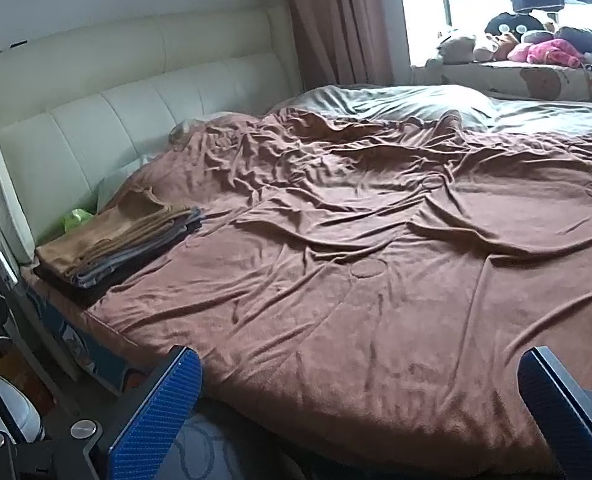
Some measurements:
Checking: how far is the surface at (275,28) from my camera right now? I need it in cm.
187.8 cm
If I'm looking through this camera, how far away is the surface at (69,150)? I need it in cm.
115.6 cm
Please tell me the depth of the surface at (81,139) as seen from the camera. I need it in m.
1.193 m
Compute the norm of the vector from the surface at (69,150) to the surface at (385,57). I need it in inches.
59.1 in
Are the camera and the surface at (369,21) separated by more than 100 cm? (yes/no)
yes
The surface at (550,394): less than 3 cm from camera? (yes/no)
no
